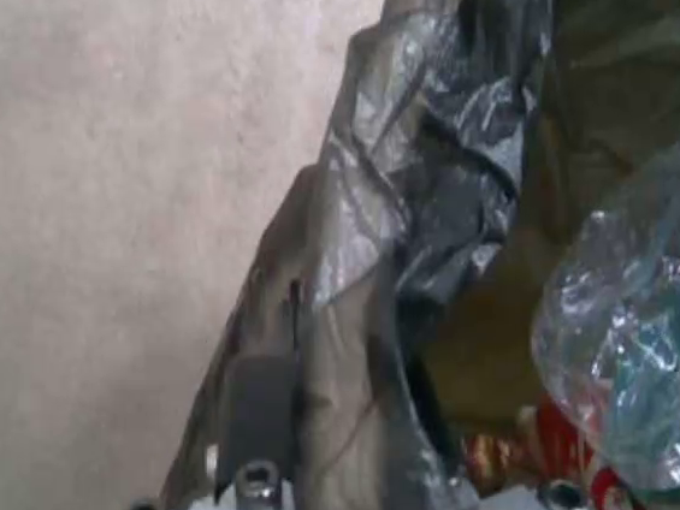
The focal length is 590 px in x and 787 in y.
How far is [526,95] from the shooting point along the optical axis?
0.162 metres

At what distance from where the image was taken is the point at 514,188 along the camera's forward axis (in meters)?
0.156

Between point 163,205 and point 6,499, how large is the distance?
0.183 metres

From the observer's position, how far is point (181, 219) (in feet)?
1.382

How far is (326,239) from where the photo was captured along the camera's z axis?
135 millimetres

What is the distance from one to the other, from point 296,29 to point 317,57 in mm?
24

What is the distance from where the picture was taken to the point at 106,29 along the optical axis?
0.450 m

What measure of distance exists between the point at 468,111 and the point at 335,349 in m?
0.061

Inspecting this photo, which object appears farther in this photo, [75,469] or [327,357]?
[75,469]

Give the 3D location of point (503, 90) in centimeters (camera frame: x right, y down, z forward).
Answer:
(4.1, -3.1, 15.9)

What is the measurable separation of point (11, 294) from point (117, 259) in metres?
0.073

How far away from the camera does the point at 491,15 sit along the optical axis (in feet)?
0.526

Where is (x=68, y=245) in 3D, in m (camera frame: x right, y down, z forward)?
(-0.189, -0.006, 0.392)

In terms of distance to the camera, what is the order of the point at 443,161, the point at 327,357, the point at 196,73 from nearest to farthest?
the point at 327,357 < the point at 443,161 < the point at 196,73

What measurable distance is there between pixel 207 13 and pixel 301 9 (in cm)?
7.9

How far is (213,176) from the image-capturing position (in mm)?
441

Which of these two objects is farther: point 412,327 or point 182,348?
point 182,348

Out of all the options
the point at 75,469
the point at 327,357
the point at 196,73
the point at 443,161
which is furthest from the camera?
the point at 196,73

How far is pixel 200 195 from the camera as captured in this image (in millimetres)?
433

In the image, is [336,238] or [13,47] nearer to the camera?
[336,238]

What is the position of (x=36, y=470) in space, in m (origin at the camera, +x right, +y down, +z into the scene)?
(-0.195, 0.104, 0.352)

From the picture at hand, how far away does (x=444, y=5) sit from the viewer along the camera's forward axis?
15.7 centimetres

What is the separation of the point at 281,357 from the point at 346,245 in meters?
0.024
